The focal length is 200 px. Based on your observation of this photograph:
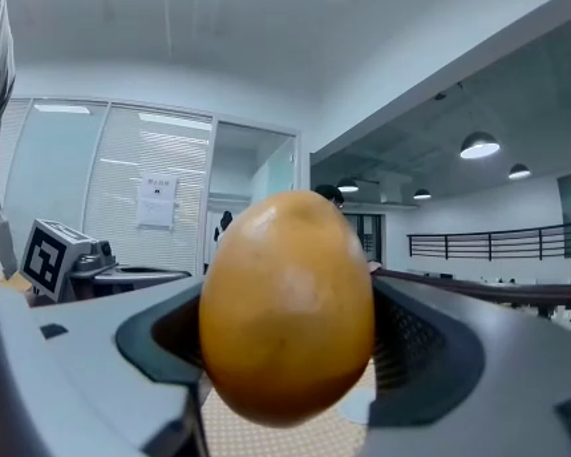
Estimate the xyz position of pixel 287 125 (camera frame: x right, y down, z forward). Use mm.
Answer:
(18, -1163, 2055)

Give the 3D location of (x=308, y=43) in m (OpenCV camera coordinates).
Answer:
(0.288, -2.330, 1.833)

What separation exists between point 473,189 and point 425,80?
587.4cm

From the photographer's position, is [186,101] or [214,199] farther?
[214,199]

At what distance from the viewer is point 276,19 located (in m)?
1.499

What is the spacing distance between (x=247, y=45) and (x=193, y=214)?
2.171 meters

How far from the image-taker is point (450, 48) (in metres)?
0.597

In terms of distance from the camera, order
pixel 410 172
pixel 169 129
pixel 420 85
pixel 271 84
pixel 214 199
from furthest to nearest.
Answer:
1. pixel 410 172
2. pixel 214 199
3. pixel 271 84
4. pixel 169 129
5. pixel 420 85

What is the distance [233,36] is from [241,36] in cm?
11.0

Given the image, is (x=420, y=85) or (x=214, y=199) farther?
(x=214, y=199)

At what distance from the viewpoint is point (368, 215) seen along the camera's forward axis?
7.007 metres

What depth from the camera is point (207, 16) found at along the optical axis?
55.79 inches

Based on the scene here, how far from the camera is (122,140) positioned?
4.773 ft

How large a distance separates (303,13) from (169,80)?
170.4 cm

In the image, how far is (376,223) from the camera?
23.382 feet

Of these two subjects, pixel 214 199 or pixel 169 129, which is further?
pixel 214 199

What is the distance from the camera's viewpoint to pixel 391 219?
7165 millimetres

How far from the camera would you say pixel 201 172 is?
176.1 centimetres

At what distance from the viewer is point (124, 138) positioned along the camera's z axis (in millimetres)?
1460

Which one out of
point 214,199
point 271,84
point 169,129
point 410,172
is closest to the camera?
point 169,129

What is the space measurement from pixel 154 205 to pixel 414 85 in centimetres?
222.5

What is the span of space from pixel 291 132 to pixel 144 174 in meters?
1.594

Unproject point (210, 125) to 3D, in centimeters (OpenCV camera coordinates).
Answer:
(-78.0, -101.3, 176.7)
